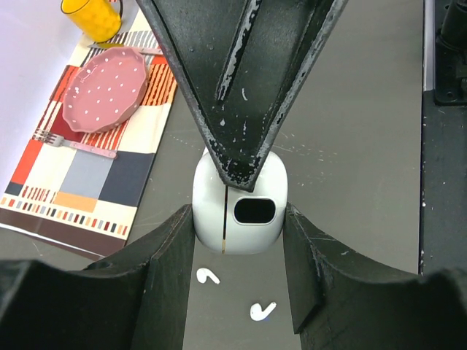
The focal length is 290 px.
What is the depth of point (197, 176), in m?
0.13
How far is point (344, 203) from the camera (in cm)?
34.8
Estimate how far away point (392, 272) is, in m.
0.07
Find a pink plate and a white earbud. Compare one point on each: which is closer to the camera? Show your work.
Pink plate: pixel (106, 91), depth: about 55.9 cm
White earbud: pixel (258, 313), depth: about 32.9 cm
Depths: 32.9 < 55.9
Closer: white earbud
